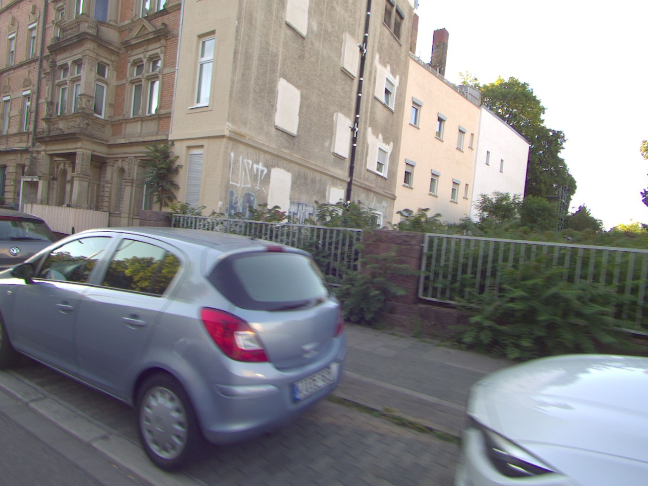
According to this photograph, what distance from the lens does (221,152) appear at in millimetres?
12771

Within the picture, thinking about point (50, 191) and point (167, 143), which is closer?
point (167, 143)

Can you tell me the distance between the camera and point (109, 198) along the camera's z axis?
16.5m

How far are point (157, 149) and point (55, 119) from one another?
6.52 meters

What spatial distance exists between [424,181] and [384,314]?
20.8 m

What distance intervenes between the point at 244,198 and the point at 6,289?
10237 mm

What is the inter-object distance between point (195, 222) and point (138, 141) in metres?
7.18

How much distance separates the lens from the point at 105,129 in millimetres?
16580

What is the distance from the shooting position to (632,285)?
5.33 meters

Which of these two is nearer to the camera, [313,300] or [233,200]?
[313,300]

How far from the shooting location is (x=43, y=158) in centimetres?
1742

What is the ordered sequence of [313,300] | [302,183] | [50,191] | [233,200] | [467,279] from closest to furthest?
1. [313,300]
2. [467,279]
3. [233,200]
4. [302,183]
5. [50,191]

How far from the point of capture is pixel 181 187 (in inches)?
543

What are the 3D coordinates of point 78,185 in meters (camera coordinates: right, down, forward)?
(-9.67, -2.17, 15.67)

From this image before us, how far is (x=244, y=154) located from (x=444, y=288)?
8999mm

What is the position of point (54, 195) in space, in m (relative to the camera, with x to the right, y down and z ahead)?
(-13.11, -2.23, 19.27)

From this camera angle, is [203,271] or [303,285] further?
[303,285]

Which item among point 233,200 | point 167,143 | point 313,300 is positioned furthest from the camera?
point 167,143

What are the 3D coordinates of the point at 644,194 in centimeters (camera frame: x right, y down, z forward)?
(3324, -484, 4218)

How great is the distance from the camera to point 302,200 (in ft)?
54.0

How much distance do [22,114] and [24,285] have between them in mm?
24168

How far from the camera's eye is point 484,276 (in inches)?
258

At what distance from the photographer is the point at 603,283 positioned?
6.56m
